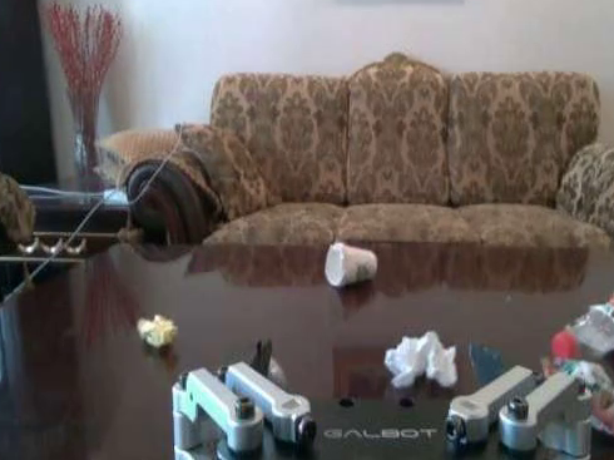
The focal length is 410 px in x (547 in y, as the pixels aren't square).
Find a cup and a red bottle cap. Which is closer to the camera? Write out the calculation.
Cup: at (348, 265), depth ≈ 84.9 cm
Red bottle cap: at (563, 342), depth ≈ 57.8 cm
Compare the depths: 57.8 < 84.9
Answer: red bottle cap
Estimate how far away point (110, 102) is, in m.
2.458
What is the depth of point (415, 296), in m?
0.802
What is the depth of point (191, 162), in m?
1.669
